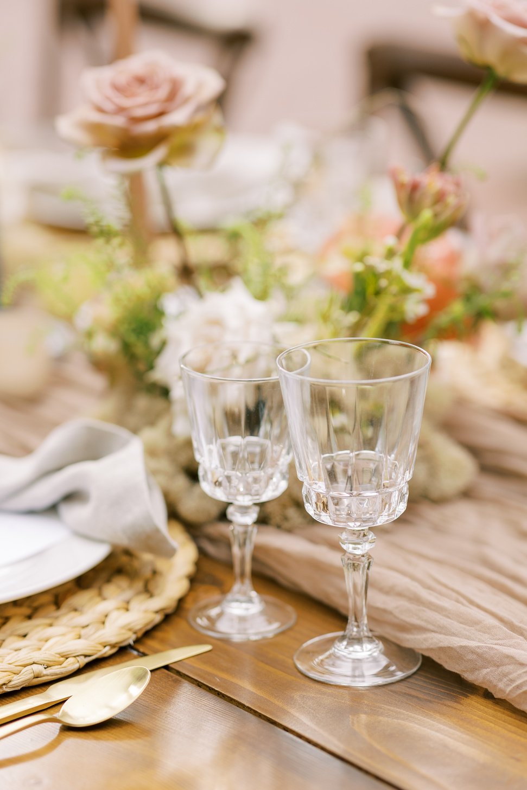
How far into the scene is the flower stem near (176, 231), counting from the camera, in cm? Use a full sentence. The flower stem near (176, 231) sits 93 cm from the camera.
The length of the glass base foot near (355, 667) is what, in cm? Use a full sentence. The physical length of the glass base foot near (355, 667) comes to roughly 7 cm.
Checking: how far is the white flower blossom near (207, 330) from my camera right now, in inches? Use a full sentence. The distance from the camera to the white flower blossom near (207, 330) is 33 in.
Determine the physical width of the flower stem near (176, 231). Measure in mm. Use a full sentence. The true width of the flower stem near (176, 231) is 6 mm.
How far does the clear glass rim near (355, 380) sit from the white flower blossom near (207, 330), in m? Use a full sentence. As the crow flies, the white flower blossom near (207, 330) to the clear glass rim near (355, 380) is 0.17 m.
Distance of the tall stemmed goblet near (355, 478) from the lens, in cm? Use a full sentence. The camera is separated from the tall stemmed goblet near (355, 478) by 70 cm.
